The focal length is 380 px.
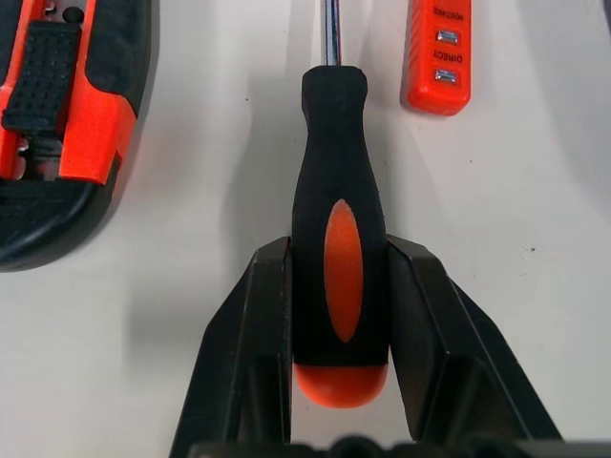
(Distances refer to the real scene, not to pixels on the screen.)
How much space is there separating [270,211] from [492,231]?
0.064 m

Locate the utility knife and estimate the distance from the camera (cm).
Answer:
(67, 125), 9.5 cm

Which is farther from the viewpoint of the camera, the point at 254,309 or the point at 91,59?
the point at 91,59

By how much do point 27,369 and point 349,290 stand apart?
0.079 m

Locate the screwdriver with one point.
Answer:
(336, 239)

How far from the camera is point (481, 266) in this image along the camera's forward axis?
0.104 m

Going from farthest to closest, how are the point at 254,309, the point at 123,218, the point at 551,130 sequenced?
the point at 551,130
the point at 123,218
the point at 254,309

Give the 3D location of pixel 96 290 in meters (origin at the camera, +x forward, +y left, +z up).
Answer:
(0.094, 0.053, -0.015)

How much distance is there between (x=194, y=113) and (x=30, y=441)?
0.091 m

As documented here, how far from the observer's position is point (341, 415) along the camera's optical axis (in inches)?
3.17

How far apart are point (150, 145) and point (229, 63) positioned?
0.034 metres

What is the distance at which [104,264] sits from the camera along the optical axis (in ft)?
0.314

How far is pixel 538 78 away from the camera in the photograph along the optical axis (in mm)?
125

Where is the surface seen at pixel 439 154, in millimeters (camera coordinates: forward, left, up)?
(113, -40, 23)

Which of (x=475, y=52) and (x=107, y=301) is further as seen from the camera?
(x=475, y=52)

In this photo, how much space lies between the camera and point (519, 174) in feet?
0.379

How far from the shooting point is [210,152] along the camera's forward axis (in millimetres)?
106

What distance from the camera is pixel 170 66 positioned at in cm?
11.0

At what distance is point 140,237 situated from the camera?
0.323 ft
